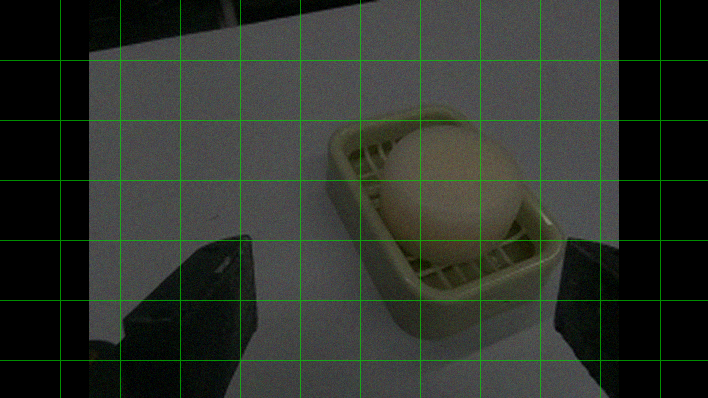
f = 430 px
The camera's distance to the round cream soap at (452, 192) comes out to 190 mm.
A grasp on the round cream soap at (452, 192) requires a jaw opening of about 64 mm.
